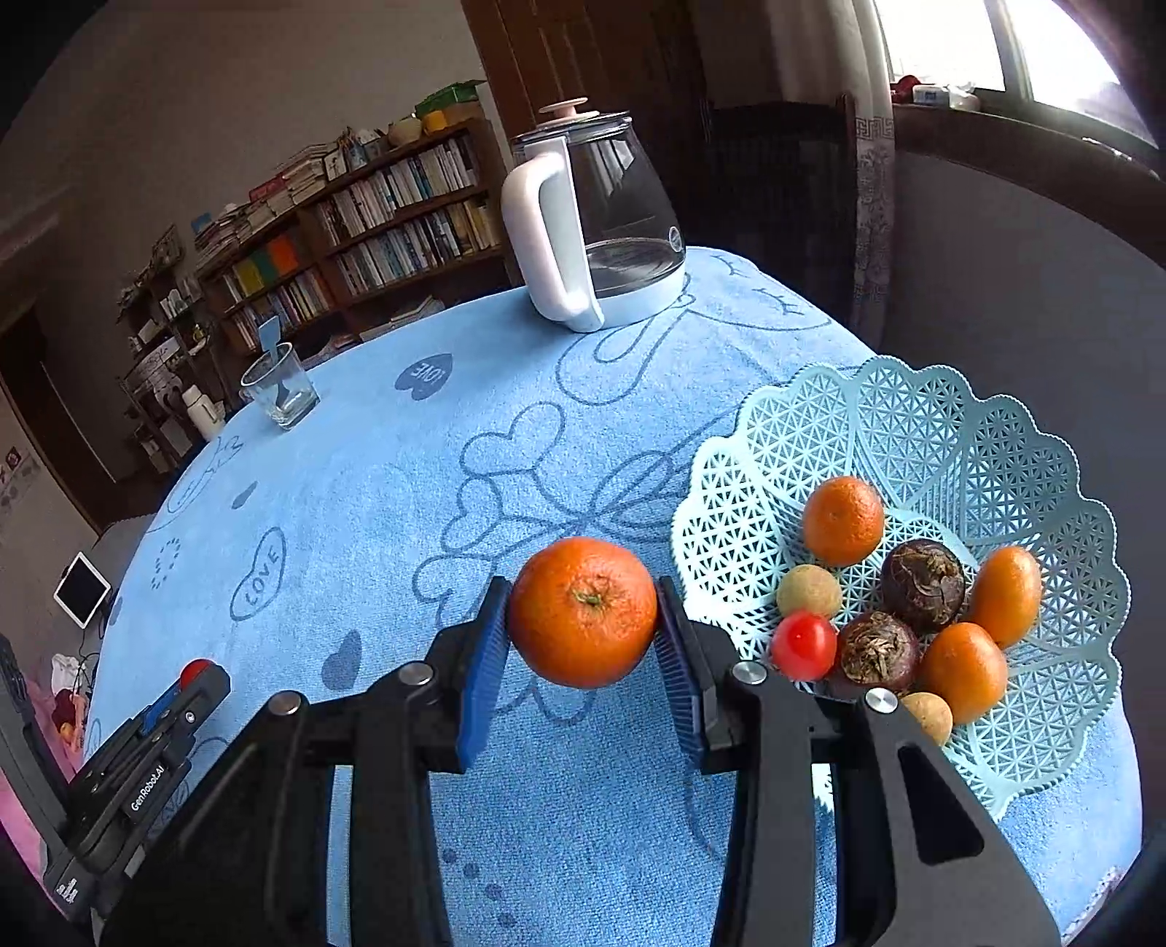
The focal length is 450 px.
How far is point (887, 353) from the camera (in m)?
0.893
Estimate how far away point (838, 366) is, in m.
0.269
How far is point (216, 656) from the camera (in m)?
0.222
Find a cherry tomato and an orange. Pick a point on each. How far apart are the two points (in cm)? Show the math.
Cherry tomato: at (804, 645), depth ≈ 13.5 cm
Orange: at (584, 613), depth ≈ 9.7 cm
Offset across the image ≈ 8.3 cm
Depth offset = 13.5 - 9.7 = 3.8 cm
Total distance = √(offset across the image² + depth offset²) = √(8.3² + 3.8²) = 9.1 cm
